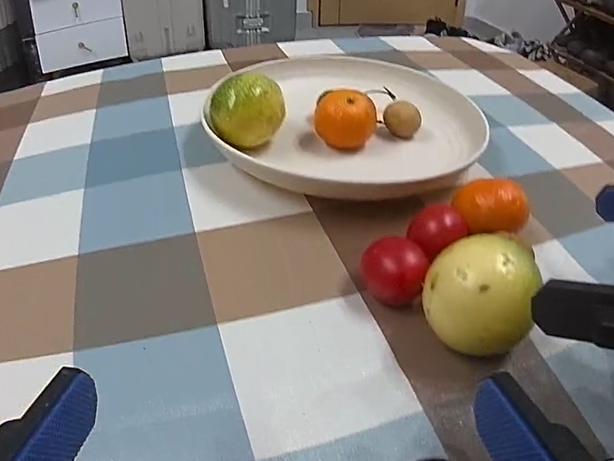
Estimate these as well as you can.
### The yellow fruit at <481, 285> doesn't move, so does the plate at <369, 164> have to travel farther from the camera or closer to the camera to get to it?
closer

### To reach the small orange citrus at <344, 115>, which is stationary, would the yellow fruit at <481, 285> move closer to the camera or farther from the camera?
farther

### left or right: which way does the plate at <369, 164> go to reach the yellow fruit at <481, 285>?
right

